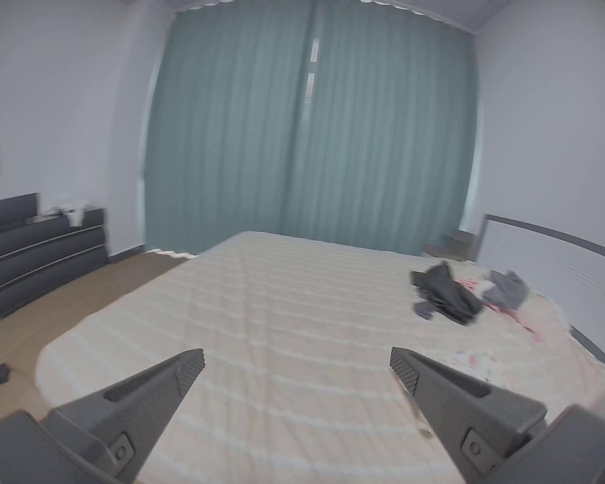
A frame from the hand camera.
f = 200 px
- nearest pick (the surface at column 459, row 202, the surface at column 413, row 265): the surface at column 413, row 265
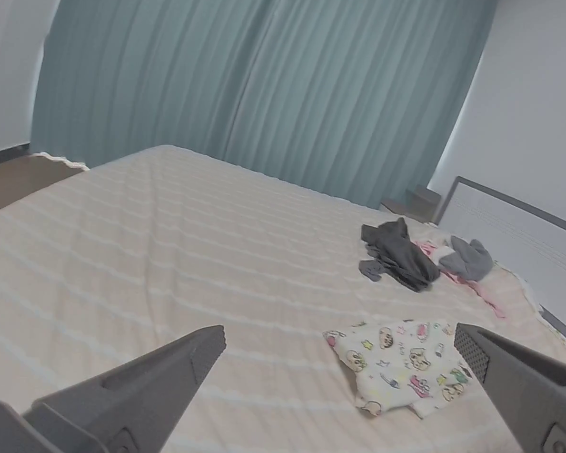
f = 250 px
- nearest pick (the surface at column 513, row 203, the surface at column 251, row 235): the surface at column 251, row 235
